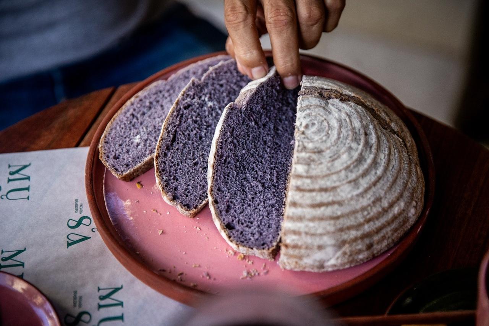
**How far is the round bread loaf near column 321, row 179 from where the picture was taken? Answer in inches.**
17.2 inches.

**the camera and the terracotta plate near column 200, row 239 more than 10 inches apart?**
Yes.

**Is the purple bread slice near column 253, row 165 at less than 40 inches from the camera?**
Yes.

